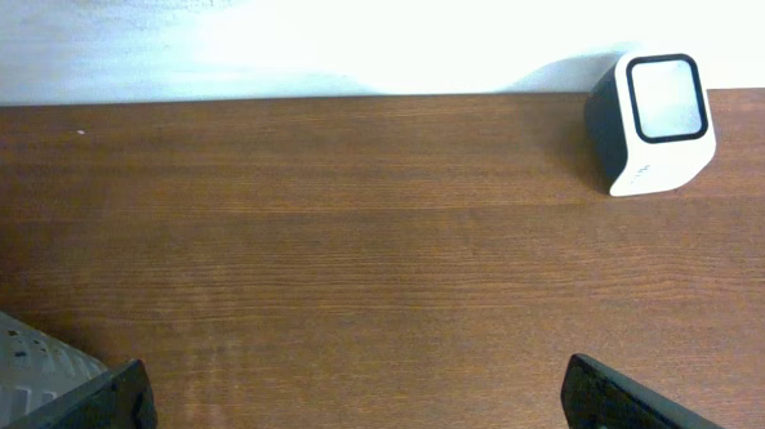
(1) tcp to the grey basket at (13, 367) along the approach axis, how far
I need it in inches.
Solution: about 3.6 in
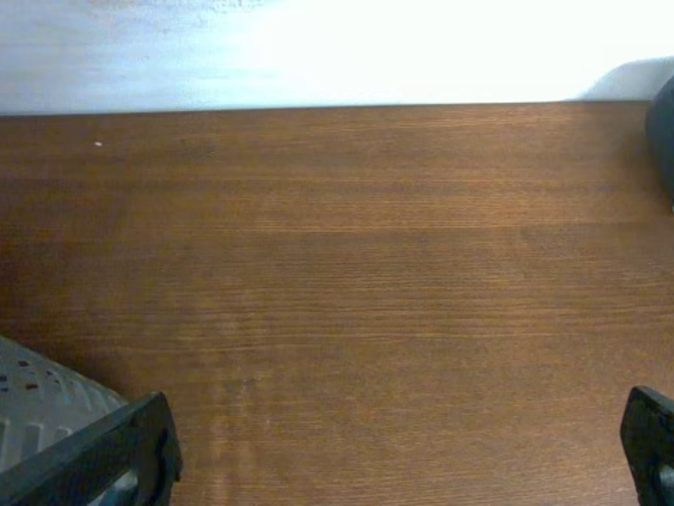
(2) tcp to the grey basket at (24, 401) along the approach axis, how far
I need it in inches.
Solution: about 3.6 in
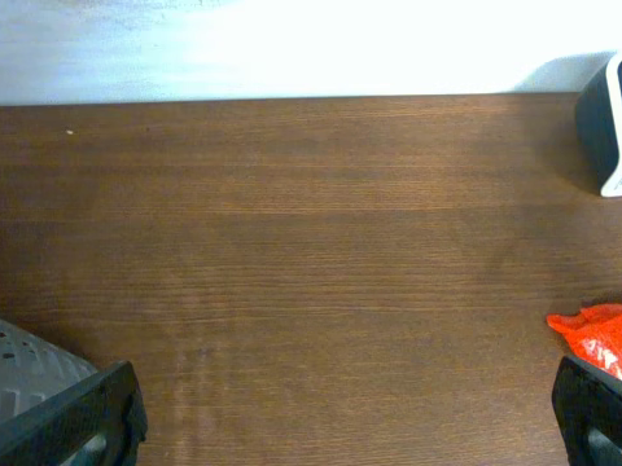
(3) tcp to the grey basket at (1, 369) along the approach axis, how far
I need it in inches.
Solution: about 3.6 in
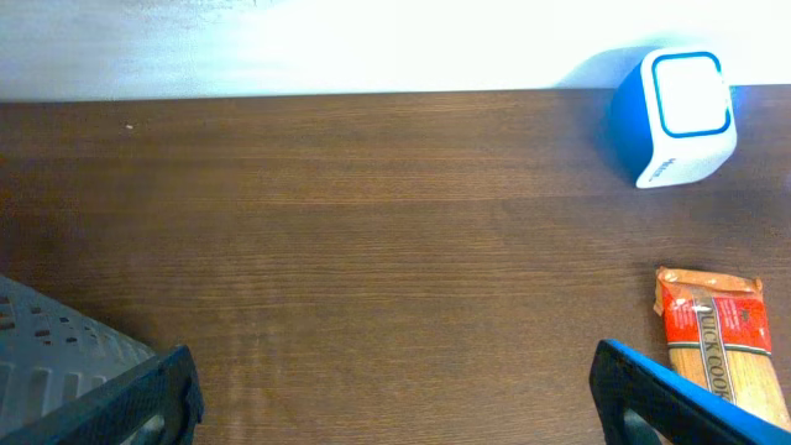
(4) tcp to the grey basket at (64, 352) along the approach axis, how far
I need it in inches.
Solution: about 3.7 in
